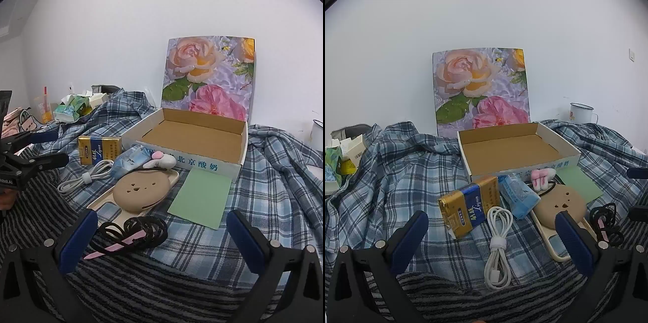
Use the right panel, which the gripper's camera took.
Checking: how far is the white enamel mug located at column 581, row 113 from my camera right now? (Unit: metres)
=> 0.486 metres
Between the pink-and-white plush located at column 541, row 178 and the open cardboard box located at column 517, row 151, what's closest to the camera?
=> the pink-and-white plush
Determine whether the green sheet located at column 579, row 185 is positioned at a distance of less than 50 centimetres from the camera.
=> yes
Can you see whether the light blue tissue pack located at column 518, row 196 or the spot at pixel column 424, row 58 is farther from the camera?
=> the spot at pixel column 424, row 58
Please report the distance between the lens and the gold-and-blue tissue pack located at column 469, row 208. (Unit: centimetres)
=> 18.3 centimetres
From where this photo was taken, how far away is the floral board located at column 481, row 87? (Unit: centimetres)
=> 42.5 centimetres
